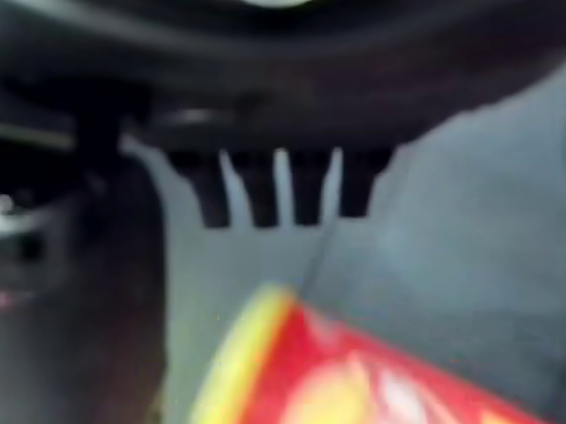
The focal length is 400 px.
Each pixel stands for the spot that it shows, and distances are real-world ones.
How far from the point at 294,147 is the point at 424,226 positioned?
0.23m

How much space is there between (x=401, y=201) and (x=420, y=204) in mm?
14

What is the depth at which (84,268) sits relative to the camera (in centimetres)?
6.6

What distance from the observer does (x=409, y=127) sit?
2.64 inches

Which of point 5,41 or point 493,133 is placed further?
point 493,133

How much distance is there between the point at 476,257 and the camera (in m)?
0.27

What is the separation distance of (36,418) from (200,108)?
0.207 ft

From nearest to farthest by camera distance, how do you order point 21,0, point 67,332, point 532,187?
point 21,0 < point 67,332 < point 532,187

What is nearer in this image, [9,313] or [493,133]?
[9,313]

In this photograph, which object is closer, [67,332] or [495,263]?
[67,332]

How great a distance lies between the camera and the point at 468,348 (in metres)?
0.27

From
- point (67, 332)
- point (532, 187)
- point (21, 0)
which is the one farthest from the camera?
point (532, 187)

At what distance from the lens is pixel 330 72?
0.177ft

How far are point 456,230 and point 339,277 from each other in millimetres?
91

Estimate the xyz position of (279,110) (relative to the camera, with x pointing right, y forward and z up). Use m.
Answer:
(0.000, 0.062, 0.016)

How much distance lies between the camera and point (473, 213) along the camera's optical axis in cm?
27.5

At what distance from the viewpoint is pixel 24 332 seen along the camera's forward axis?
0.213 ft

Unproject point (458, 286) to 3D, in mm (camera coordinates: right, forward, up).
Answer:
(125, 272, -53)

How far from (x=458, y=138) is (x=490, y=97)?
24.3 centimetres

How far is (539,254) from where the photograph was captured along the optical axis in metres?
0.26

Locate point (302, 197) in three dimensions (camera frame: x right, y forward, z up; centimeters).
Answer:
(0.6, 10.9, 0.4)

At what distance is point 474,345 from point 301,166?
0.23m

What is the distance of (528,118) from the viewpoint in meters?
0.27
